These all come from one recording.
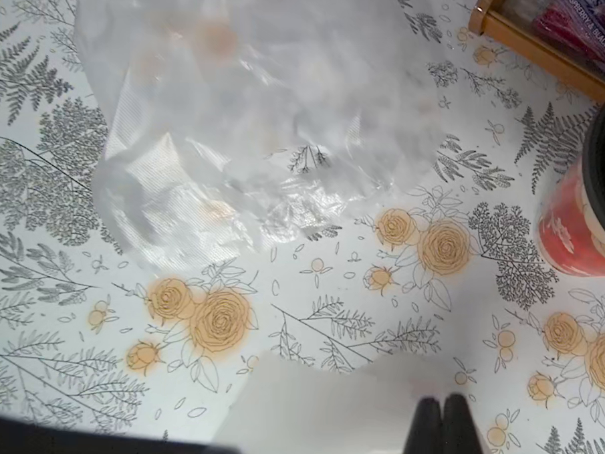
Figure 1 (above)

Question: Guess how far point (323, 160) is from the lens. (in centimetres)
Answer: Close to 37.4 cm.

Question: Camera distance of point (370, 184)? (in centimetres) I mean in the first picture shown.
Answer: About 36.1 cm from the camera.

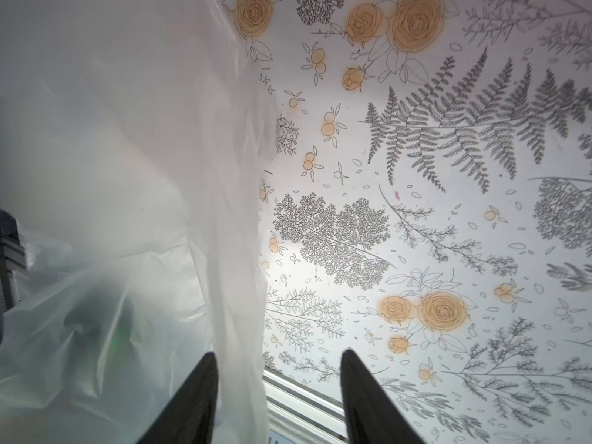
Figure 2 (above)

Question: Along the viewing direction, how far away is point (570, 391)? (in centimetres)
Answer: It's 23.9 cm away.

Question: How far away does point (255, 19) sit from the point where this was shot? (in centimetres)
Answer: About 24.1 cm from the camera.

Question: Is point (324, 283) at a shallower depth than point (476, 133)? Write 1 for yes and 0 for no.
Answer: 0

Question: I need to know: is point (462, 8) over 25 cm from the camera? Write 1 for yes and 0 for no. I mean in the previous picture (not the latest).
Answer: 1

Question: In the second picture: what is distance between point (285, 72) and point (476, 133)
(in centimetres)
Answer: approx 17.3 cm

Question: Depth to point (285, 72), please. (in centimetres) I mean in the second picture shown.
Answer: It's roughly 24.4 cm from the lens.

